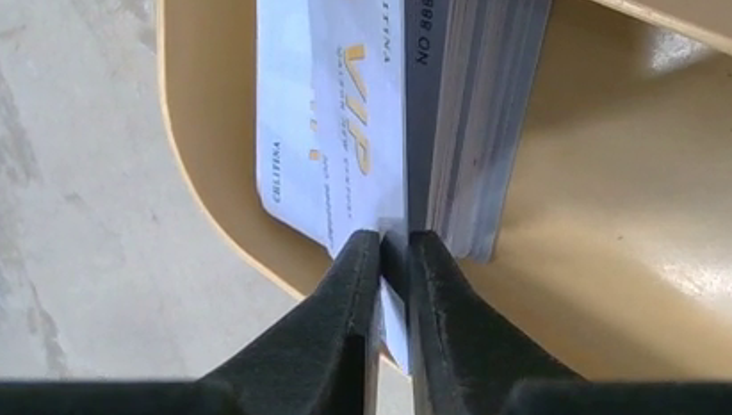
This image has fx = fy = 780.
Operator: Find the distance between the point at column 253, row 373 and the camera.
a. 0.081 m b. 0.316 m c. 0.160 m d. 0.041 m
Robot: a.
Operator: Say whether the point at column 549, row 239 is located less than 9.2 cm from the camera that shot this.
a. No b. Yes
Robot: a.
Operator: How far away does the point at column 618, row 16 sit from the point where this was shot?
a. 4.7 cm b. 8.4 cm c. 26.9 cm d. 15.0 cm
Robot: d.
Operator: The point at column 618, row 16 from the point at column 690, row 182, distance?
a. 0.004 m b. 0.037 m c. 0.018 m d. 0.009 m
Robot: b.
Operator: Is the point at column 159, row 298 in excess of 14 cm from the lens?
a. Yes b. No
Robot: a.
